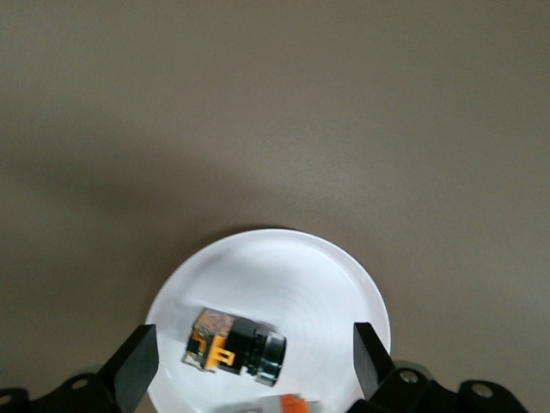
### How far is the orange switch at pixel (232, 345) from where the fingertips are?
roughly 70 millimeters

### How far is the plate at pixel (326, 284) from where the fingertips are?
roughly 108 millimeters

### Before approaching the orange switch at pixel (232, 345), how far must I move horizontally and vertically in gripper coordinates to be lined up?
19 millimeters left, 39 millimeters down

